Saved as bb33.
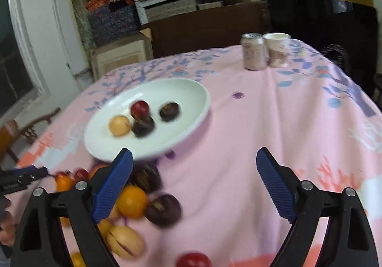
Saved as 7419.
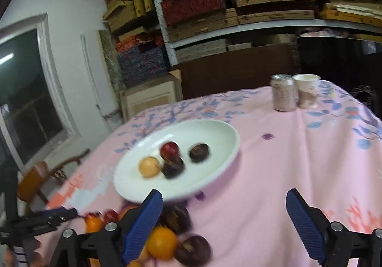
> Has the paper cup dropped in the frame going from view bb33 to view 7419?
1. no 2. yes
2.
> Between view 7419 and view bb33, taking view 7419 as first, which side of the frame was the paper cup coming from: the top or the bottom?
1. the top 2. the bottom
2.
